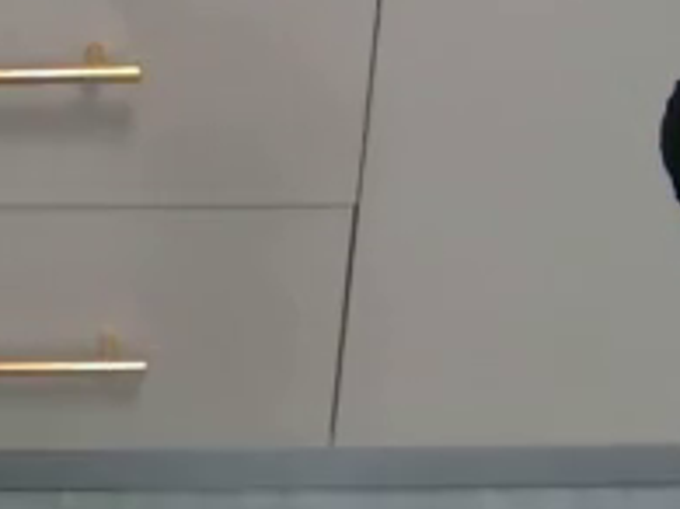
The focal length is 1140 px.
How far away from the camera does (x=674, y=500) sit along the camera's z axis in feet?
3.108

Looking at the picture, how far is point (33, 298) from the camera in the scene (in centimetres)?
75.1

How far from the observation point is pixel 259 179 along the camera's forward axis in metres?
0.707

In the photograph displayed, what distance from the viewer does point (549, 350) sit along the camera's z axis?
0.860 meters

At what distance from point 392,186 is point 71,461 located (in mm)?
344

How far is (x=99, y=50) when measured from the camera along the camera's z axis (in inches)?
24.73

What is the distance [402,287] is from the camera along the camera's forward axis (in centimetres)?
79.3

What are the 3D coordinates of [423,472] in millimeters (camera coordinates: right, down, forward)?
(60, 168, 930)

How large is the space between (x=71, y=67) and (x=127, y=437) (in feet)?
1.130

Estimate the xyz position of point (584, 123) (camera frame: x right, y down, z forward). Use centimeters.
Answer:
(14.5, -8.1, 72.0)

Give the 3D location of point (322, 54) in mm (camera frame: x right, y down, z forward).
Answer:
(-12, -116, 653)

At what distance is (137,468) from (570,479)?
0.341 meters

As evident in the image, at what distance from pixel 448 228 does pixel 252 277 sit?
0.131 metres

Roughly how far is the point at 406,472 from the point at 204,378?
0.636 feet

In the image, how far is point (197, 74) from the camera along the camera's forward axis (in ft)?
2.128

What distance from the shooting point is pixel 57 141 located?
0.665m

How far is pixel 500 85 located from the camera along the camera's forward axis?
2.261 ft

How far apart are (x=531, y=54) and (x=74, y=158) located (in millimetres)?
277
